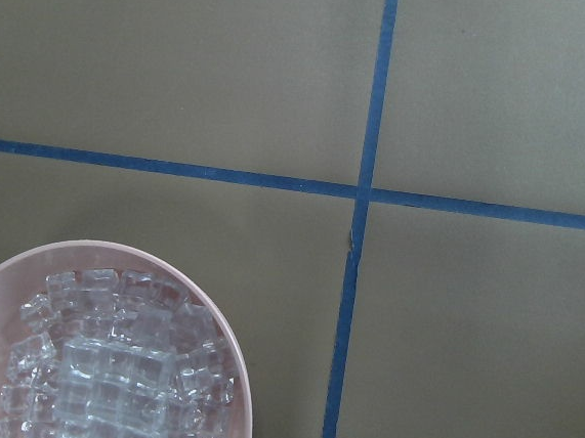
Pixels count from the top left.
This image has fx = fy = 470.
camera-to-pixel column 43, row 206 distance: 38.3cm
dist pixel column 284, row 400 to pixel column 43, row 206: 24.7cm
distance from pixel column 225, row 261 to pixel column 17, row 199: 18.3cm
pixel column 547, row 83 / pixel column 503, row 396 distance: 23.2cm
depth of pixel column 284, row 400: 34.9cm
depth reading for pixel column 17, row 199: 38.6cm
